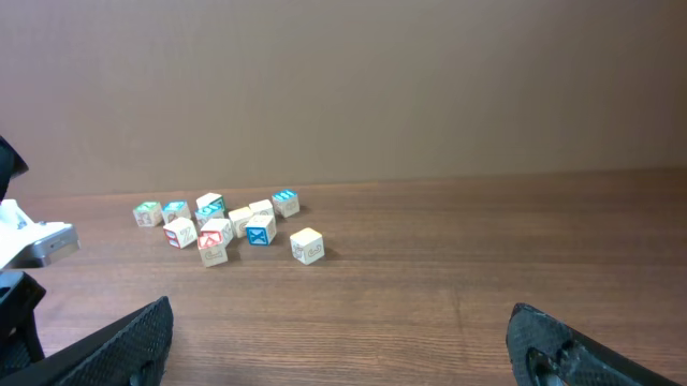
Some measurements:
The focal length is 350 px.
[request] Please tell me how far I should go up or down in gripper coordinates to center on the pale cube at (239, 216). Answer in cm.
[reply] 16.2 centimetres down
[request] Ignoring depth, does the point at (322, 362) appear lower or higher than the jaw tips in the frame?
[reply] lower
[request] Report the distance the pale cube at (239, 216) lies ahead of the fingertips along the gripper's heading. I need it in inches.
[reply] 14.0 inches
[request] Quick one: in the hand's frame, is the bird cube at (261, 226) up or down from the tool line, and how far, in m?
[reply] 0.161 metres down
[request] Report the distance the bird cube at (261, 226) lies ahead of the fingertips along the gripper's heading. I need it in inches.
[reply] 12.8 inches
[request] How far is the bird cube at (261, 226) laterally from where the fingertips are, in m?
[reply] 0.106 metres left
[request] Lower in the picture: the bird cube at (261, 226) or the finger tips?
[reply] the finger tips
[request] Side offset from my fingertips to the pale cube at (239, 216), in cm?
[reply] 14.3 centimetres left
